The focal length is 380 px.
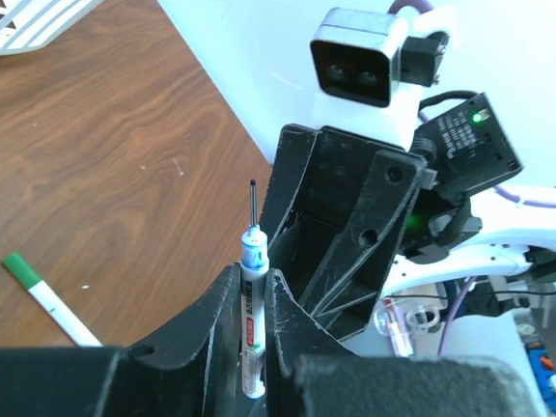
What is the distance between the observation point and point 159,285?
406mm

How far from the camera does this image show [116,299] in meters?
0.357

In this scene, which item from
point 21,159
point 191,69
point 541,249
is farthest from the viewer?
point 191,69

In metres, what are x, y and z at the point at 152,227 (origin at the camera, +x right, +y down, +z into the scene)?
(-0.144, 0.022, 0.428)

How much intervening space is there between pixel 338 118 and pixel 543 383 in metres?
2.674

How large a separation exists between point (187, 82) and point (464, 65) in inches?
17.55

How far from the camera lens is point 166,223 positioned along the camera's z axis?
447 mm

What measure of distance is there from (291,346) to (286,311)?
2.2cm

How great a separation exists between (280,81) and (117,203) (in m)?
0.419

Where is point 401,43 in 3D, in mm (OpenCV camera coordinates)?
(56, -75, 171)

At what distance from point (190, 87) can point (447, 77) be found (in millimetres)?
421

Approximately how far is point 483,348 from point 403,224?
9.098ft

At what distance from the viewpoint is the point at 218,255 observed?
506 millimetres

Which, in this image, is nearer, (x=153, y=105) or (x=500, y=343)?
(x=153, y=105)

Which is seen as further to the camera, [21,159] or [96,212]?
[96,212]

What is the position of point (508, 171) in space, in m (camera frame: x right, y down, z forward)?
(0.147, -0.024, 0.241)

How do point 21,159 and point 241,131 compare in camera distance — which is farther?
point 241,131

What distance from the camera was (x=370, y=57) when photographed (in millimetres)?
172

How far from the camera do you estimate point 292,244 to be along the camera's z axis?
0.689ft

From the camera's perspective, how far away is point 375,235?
7.16 inches

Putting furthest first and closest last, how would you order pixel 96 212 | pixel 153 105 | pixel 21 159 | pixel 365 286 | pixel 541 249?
pixel 153 105
pixel 541 249
pixel 96 212
pixel 21 159
pixel 365 286

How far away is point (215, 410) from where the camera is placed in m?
0.063

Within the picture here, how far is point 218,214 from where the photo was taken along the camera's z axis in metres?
0.539
